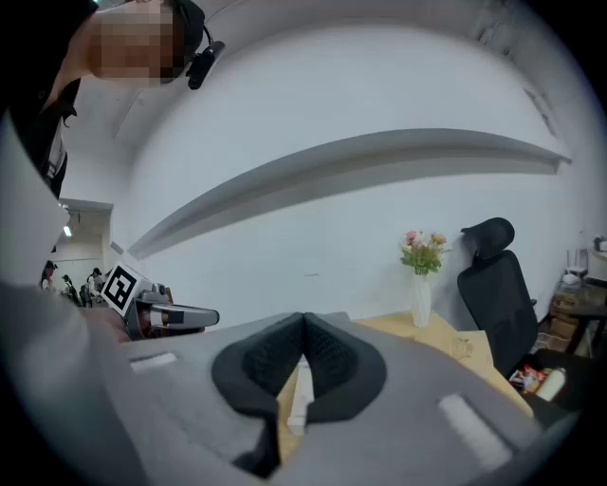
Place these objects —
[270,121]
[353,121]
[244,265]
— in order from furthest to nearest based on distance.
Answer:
[244,265], [270,121], [353,121]

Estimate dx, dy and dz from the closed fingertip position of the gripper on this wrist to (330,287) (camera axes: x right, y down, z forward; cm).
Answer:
(13.5, 16.3, 55.0)

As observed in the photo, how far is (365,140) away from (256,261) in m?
0.778

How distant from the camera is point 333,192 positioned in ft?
2.165

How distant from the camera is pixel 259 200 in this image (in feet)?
2.461

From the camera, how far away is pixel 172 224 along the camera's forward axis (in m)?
0.903

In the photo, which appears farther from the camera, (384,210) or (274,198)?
(274,198)

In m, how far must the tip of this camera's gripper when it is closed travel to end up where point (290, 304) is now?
0.655

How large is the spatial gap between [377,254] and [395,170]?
427mm

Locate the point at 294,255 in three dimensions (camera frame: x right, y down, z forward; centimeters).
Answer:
(-4.5, 7.0, 70.0)

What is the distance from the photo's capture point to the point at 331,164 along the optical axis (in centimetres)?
66.2

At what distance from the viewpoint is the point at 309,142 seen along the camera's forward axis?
1.682 ft

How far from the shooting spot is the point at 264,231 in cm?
74.0

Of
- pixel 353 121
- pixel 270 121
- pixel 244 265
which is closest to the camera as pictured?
pixel 353 121

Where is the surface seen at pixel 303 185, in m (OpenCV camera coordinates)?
(-0.003, -0.283, 0.695)

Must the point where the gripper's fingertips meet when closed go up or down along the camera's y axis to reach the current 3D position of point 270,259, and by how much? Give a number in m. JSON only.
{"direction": "down", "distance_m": 0.040}

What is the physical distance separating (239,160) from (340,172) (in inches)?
19.31

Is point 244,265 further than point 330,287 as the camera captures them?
Yes

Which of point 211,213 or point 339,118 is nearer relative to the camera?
point 339,118

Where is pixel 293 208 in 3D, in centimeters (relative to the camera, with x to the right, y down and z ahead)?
(-5.1, -16.7, 70.4)

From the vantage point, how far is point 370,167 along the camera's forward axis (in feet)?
2.029

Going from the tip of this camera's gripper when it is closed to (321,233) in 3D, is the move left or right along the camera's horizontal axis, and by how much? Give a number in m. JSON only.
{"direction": "right", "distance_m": 0.089}

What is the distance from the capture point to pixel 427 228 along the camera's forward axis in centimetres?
55.2

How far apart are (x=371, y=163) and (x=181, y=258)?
141.4cm

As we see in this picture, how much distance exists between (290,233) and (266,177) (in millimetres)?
313

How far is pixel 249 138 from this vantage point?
0.579m

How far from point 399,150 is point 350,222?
467 mm
